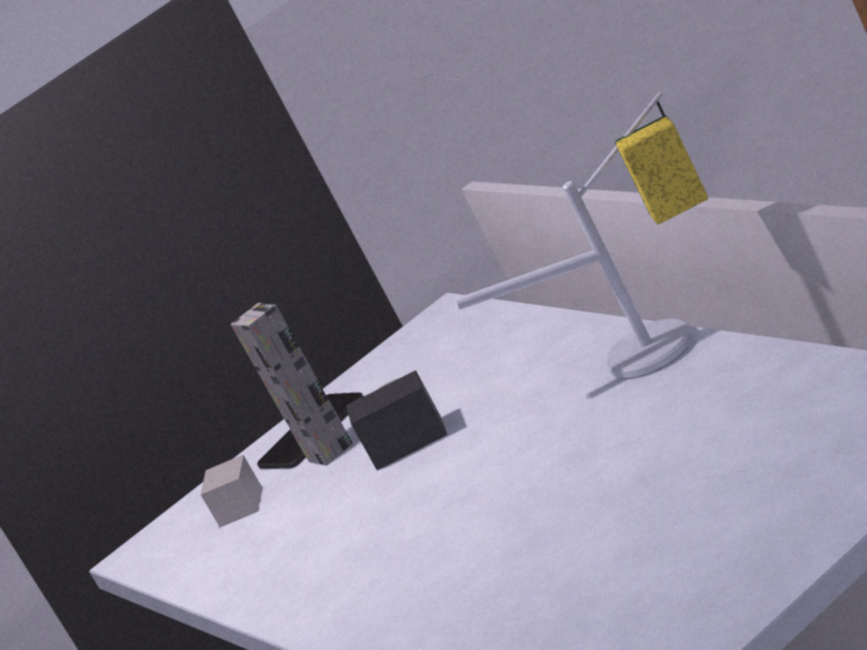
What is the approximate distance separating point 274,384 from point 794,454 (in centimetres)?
72.4

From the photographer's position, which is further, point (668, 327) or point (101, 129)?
point (101, 129)

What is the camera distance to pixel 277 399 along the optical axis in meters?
2.943

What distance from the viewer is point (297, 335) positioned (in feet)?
11.043

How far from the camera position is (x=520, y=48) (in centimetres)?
628.9

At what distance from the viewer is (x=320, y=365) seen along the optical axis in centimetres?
339.0

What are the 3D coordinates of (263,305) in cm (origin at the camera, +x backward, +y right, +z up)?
(-291.6, -20.2, 2.4)

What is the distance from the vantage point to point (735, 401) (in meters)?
2.617

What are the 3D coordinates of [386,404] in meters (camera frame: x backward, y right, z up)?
(-2.851, -0.055, -0.092)

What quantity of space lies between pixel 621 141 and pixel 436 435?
423mm

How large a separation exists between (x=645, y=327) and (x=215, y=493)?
554 mm

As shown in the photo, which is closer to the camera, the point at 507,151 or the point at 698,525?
the point at 698,525

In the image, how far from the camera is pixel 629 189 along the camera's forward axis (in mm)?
5112

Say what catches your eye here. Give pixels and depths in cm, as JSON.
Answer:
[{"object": "block", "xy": [231, 491], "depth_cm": 292.1}, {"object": "box", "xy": [291, 383], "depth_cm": 292.0}]

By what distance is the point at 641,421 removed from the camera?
267.6 centimetres

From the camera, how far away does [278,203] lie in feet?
10.933

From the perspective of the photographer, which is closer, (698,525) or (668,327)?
(698,525)

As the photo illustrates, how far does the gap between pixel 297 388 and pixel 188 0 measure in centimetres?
61.3
